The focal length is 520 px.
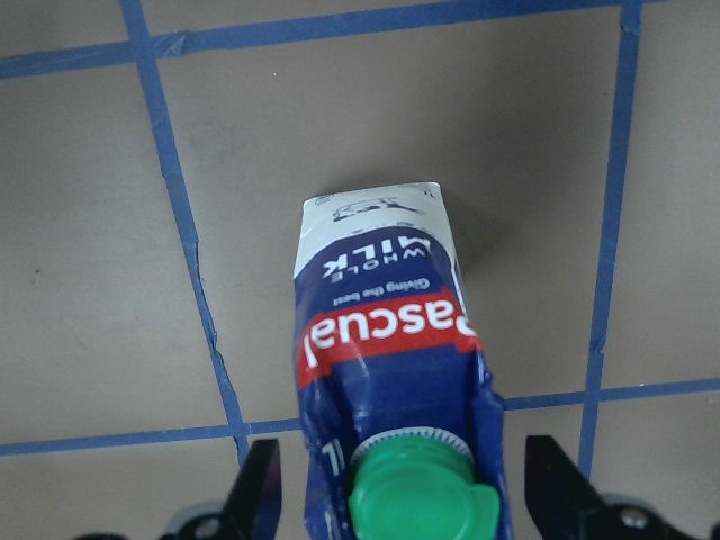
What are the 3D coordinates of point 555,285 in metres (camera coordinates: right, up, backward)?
(0.115, -0.009, -0.311)

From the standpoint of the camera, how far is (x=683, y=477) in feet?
1.243

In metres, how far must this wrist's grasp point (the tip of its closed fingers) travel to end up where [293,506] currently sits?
0.263

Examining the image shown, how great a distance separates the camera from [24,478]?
0.373m

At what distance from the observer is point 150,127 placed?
10.64 inches

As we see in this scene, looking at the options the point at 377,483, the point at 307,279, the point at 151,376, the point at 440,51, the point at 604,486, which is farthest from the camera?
the point at 604,486

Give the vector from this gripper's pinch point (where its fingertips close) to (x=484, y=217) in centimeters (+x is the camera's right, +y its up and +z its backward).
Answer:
(5.6, 8.7, -13.3)

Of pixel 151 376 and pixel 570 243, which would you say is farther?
pixel 151 376

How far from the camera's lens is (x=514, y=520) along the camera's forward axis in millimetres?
398

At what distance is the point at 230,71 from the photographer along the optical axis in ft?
0.850

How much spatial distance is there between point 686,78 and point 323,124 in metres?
0.185

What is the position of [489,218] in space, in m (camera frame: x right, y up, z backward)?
(0.071, 0.029, -0.293)

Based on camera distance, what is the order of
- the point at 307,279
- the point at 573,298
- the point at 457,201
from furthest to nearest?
1. the point at 573,298
2. the point at 457,201
3. the point at 307,279

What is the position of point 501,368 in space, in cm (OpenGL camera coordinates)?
(8.9, -6.3, -33.6)

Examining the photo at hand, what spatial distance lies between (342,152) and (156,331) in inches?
6.28

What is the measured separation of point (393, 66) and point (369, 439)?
7.64 inches

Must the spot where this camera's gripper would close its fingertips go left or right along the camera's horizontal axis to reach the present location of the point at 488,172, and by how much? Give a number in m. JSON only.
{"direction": "right", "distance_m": 0.056}

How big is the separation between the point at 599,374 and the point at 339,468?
268 millimetres

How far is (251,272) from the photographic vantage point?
30.6 cm

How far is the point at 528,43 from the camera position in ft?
0.837

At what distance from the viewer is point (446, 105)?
0.876 feet

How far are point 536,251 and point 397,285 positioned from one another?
0.603 ft

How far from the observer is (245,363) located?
0.333 metres

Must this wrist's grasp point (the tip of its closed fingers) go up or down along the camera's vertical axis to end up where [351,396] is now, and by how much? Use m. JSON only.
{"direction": "up", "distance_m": 0.026}

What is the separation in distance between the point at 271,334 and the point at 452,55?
7.44 inches

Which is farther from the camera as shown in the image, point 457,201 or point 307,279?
point 457,201

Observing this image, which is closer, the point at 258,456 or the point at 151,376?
the point at 258,456
